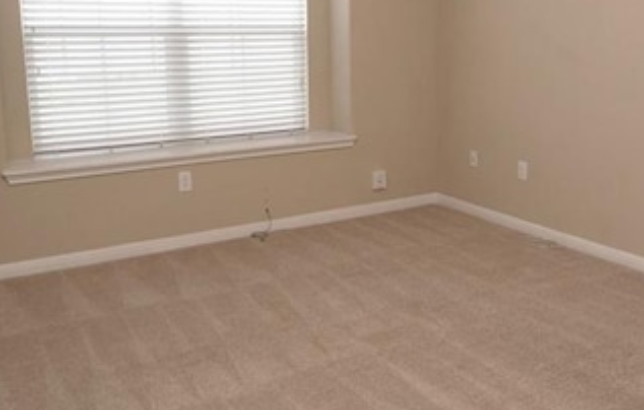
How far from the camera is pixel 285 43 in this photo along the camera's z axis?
458 centimetres

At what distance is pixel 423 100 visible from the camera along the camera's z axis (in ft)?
15.9

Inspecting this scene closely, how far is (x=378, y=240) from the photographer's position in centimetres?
424

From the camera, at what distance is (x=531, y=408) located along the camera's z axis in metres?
2.32

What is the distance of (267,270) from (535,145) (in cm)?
172

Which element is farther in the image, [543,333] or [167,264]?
[167,264]

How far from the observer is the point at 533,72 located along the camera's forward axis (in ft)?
13.2

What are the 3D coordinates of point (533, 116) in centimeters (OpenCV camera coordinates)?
(127, -53, 408)

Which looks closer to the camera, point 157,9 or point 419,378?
point 419,378

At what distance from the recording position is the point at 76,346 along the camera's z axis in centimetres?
306

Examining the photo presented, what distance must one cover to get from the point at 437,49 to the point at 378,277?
1914 millimetres

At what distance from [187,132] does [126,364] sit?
185 cm

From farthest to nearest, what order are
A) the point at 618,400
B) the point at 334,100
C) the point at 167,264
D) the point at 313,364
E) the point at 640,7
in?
1. the point at 334,100
2. the point at 167,264
3. the point at 640,7
4. the point at 313,364
5. the point at 618,400

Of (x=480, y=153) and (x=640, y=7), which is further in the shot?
(x=480, y=153)

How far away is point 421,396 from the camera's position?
246cm

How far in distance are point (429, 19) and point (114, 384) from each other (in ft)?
10.2

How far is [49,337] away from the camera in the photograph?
3.15 metres

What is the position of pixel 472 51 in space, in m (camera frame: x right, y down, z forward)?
(0.99, -1.01, 4.49)

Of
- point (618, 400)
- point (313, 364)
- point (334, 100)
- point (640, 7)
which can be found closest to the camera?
point (618, 400)

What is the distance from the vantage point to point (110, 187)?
159 inches

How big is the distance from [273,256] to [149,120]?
1.08m

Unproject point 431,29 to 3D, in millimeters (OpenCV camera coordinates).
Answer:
(756, -1207, 4739)

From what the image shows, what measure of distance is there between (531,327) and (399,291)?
2.34 feet
